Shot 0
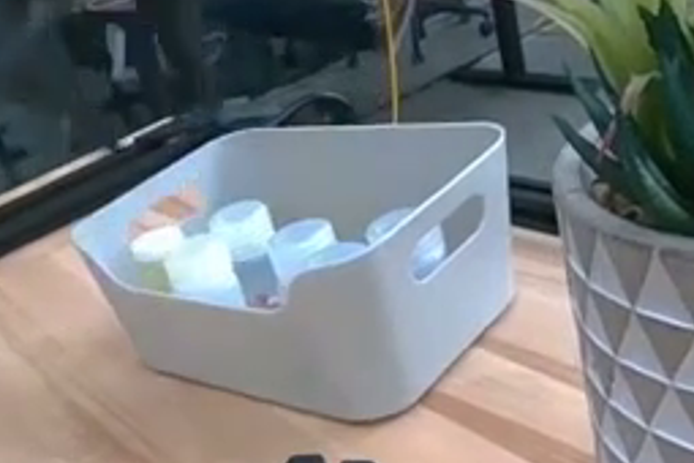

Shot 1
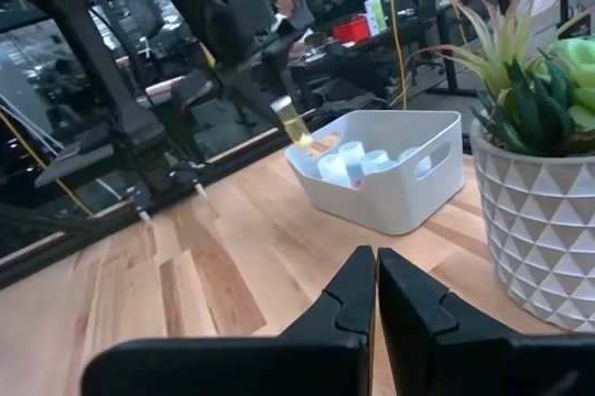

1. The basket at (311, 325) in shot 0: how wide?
Probably around 7.9 inches.
